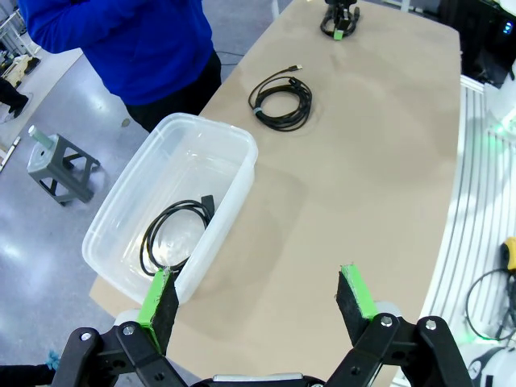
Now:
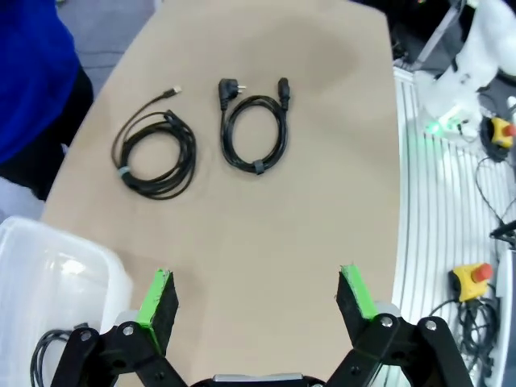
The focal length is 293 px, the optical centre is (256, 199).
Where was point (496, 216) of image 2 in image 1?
out of view
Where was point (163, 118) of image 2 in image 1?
[288, 82]
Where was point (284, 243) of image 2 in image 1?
[367, 169]
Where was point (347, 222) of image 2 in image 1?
[415, 165]
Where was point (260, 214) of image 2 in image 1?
[352, 149]
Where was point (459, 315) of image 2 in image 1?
[507, 286]
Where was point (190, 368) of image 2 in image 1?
[283, 245]
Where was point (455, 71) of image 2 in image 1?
[512, 79]
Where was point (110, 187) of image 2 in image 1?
[245, 120]
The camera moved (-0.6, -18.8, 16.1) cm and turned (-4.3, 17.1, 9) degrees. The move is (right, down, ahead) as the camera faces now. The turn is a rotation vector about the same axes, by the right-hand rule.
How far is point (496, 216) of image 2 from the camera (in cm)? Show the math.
Match in image 1: out of view, so can't triangulate
Depth ≈ 64.0 cm
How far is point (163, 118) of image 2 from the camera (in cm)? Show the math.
Match in image 1: (288, 82)
Lens distortion: too large to triangulate
Depth ≈ 49.1 cm
